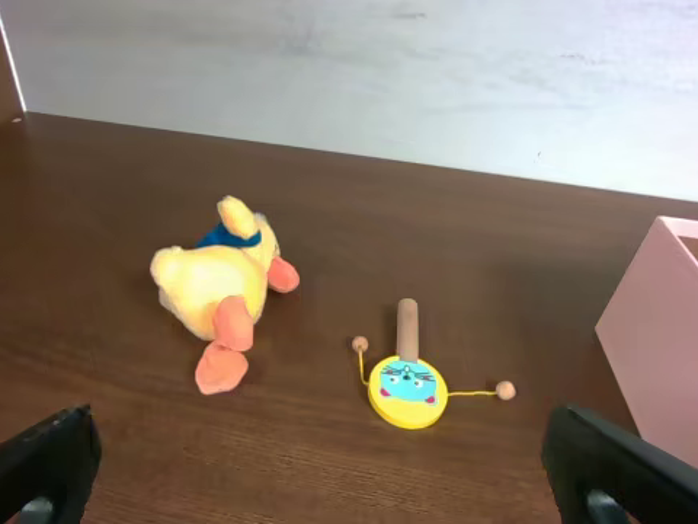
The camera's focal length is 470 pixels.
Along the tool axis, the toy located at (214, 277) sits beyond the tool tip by 199 mm.
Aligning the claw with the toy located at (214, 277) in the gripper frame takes 71 mm to the left and 70 mm down.
